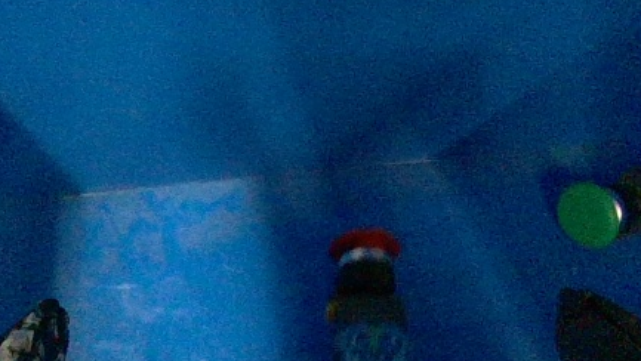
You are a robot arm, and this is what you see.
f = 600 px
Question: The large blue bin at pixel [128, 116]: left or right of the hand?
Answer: Left

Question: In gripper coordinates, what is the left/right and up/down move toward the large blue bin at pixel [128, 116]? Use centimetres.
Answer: Left by 8.0 cm, down by 6.3 cm

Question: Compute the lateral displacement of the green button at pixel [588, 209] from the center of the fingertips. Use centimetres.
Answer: Right by 17.4 cm

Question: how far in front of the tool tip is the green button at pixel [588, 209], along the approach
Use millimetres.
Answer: Approx. 202 mm

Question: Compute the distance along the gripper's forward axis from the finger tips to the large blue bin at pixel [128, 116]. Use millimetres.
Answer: Approx. 218 mm

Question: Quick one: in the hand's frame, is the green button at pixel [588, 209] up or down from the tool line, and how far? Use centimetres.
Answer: Down by 11.3 cm

